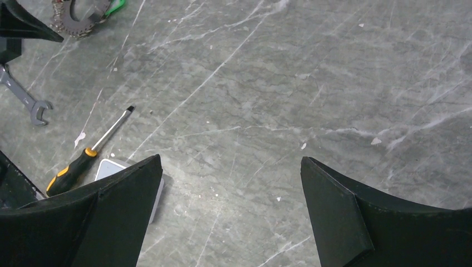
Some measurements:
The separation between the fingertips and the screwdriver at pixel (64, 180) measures 354 mm.
